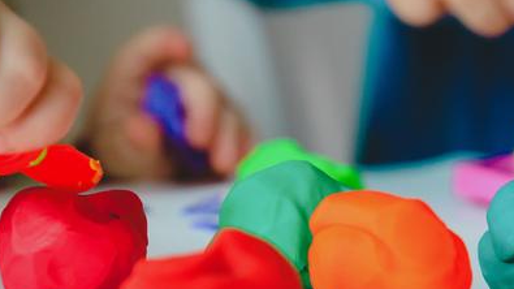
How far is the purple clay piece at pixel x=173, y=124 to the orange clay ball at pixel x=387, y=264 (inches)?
12.9
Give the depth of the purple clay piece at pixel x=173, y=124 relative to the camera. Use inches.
28.0
